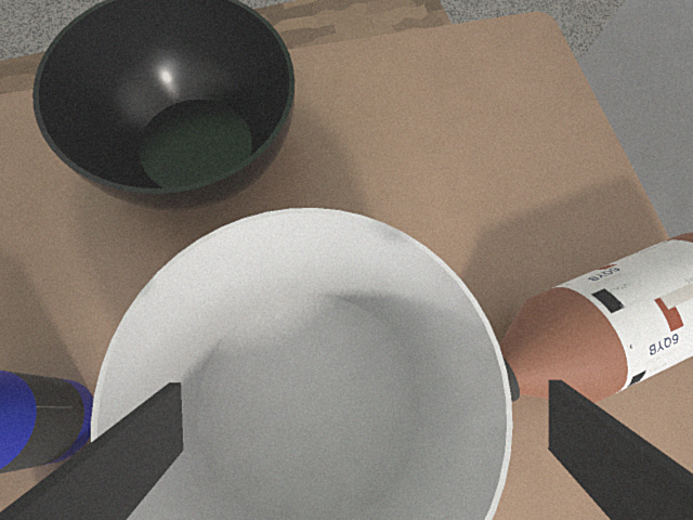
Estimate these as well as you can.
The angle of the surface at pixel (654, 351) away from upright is 56 deg.
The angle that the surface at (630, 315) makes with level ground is 5 deg.
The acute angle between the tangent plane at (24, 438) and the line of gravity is 0 deg.
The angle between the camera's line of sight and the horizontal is 71 deg.
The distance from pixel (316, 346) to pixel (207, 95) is 20.2 cm.
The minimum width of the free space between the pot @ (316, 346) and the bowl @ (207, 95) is 4.7 cm.
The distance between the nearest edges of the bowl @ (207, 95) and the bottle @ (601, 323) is 16.1 cm.
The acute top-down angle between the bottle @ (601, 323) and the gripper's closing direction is 22 deg.
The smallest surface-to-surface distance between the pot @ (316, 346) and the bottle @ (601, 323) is 2.0 cm.
